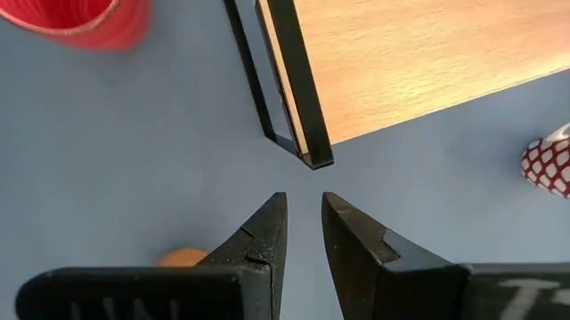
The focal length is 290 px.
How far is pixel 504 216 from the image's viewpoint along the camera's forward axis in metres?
0.375

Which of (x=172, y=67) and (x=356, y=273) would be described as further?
(x=172, y=67)

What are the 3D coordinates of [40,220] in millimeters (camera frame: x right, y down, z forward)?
(-244, 59, 286)

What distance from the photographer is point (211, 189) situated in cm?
30.9

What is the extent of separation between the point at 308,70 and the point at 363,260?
8.6 cm

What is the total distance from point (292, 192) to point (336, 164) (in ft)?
0.192

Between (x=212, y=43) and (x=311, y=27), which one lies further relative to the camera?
(x=212, y=43)

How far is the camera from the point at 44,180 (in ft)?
0.919

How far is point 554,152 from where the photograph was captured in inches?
12.92

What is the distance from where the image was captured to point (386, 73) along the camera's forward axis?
0.166m

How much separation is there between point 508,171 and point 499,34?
0.263 meters

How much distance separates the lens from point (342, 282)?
0.280ft

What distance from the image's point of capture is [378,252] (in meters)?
0.065

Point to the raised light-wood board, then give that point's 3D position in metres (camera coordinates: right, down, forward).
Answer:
(419,61), at (0.078, -0.058, 0.168)

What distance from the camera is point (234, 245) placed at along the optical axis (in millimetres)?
66

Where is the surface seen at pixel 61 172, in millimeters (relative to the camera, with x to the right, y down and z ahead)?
(-219, 11, 281)

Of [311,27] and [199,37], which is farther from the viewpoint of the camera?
[199,37]

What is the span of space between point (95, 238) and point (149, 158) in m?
0.102
